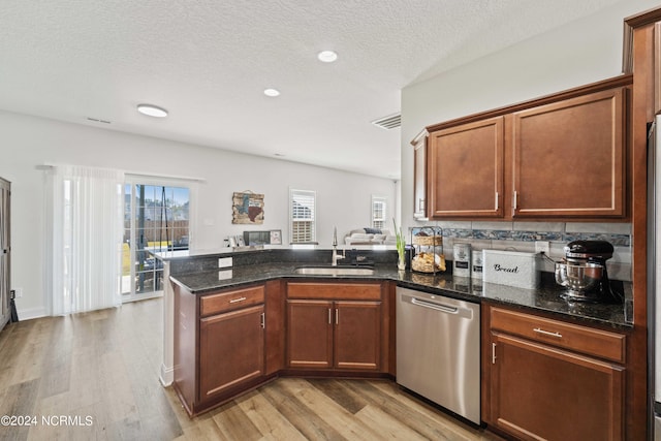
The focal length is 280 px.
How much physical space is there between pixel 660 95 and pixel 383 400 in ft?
7.52

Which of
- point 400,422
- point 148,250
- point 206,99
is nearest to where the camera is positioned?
point 400,422

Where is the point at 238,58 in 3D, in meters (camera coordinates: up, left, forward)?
(1.37, 0.78, 2.36)

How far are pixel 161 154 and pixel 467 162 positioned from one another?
4.74m

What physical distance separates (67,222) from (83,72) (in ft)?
7.74

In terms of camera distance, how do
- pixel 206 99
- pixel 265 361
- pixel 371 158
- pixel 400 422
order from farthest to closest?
pixel 371 158, pixel 206 99, pixel 265 361, pixel 400 422

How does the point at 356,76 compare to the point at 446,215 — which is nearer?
the point at 446,215

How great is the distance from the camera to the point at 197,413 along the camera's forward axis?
1.92 metres

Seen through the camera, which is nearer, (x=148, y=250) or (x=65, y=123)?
(x=65, y=123)

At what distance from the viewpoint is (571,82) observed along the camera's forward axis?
1964 millimetres

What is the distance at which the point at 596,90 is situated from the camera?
1.61 m

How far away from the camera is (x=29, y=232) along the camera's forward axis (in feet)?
12.2

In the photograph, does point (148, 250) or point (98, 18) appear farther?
point (148, 250)

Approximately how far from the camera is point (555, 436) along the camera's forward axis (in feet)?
4.90

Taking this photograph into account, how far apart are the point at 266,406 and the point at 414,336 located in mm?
1184

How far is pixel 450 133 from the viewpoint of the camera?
224 cm

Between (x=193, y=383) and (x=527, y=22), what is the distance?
3390 millimetres

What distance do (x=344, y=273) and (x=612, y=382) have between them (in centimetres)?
184

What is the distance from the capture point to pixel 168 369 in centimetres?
229

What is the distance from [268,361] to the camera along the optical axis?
2.25m

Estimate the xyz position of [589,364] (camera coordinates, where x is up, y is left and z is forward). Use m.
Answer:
(-0.71, -1.27, 1.38)

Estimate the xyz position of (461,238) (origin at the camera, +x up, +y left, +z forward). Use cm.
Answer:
(-16, -118, 252)

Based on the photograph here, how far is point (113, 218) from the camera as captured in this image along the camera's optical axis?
4.21 meters
